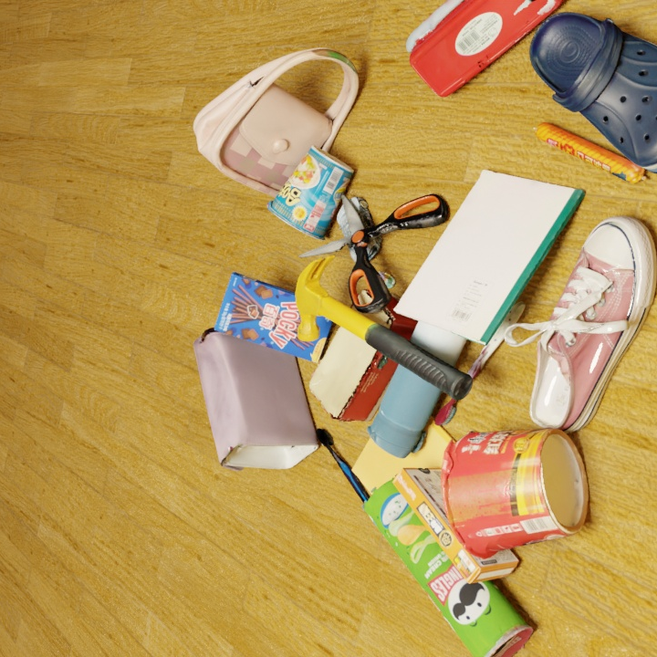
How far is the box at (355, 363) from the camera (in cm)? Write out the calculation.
Edge pixels: (399, 315), (348, 421)
True size ≈ 15.5 cm
Size in the image = √((399 - 348)² + (421 - 315)²) = 118 px
Focal length ≈ 840 px
Distance = focal length · true size / size in the image = 840 · 15.5 / 118 = 110.3 cm
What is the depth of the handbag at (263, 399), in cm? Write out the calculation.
Edge pixels: (227, 334), (259, 468)
True size ≈ 19.9 cm
Size in the image = √((259 - 227)² + (468 - 334)²) = 138 px
Distance = focal length · true size / size in the image = 840 · 19.9 / 138 = 121.1 cm
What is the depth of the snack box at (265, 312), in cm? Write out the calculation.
Edge pixels: (222, 300), (329, 335)
True size ≈ 16.0 cm
Size in the image = √((329 - 222)² + (335 - 300)²) = 113 px
Distance = focal length · true size / size in the image = 840 · 16.0 / 113 = 118.9 cm
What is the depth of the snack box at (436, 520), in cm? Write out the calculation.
Edge pixels: (403, 468), (499, 577)
True size ≈ 16.5 cm
Size in the image = √((499 - 403)² + (577 - 468)²) = 145 px
Distance = focal length · true size / size in the image = 840 · 16.5 / 145 = 95.6 cm
